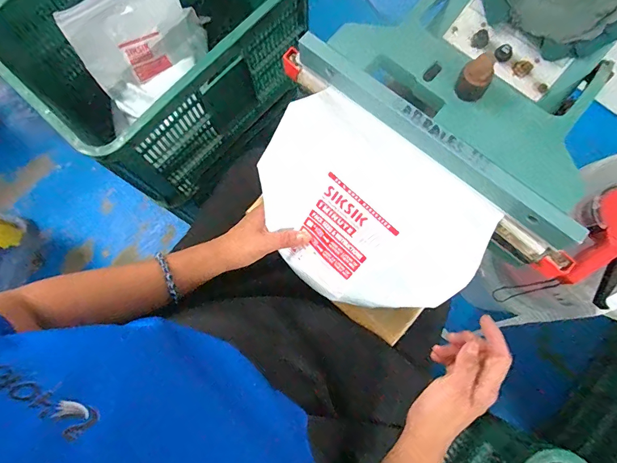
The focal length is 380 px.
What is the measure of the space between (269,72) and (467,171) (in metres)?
0.517

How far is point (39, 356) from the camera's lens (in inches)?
8.79

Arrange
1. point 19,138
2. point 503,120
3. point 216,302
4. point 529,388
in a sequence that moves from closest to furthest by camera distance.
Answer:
point 503,120 → point 216,302 → point 529,388 → point 19,138

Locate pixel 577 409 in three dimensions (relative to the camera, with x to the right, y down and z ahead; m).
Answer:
(0.659, 0.437, 0.935)

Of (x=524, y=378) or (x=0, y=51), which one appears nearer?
(x=0, y=51)

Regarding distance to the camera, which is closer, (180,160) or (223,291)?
(223,291)

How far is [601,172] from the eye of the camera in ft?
1.931

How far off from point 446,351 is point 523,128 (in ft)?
0.824

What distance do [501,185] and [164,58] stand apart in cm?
80.5

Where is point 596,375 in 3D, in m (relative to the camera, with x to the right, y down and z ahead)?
(0.724, 0.363, 0.957)

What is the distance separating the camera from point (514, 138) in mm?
393

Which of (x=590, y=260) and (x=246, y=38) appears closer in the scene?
(x=590, y=260)

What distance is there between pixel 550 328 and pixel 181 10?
1313mm

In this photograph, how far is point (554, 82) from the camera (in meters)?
0.420

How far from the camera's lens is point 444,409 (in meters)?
0.357

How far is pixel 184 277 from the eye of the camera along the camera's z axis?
17.48 inches

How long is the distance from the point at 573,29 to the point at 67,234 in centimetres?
131.6

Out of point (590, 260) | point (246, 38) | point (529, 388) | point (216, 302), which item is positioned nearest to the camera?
point (216, 302)

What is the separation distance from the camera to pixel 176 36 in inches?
34.71

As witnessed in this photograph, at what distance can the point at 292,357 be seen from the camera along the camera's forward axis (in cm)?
42.4

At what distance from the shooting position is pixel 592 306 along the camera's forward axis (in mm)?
584

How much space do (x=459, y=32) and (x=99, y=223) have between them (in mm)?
1150

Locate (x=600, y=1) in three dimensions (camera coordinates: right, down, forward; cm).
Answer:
(29.7, -23.4, 39.2)
